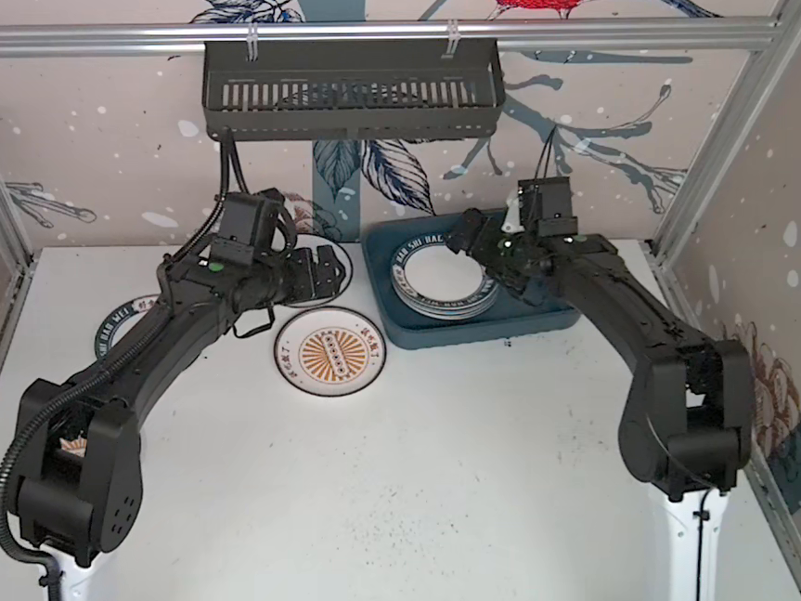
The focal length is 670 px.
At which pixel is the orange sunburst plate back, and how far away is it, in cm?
(322, 351), 107.9 cm
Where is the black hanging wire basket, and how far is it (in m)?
(455, 88), 0.951 m
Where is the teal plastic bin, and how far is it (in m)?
(510, 316), 1.079 m
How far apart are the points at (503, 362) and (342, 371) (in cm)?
26.2
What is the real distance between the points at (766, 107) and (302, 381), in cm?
80.3
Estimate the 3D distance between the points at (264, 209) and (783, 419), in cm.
80.5
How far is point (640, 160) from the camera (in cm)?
113.3
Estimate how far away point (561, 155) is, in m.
1.135
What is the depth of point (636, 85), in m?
1.028
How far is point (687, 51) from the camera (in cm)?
98.7
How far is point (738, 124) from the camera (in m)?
1.039
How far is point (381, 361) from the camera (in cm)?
105.3
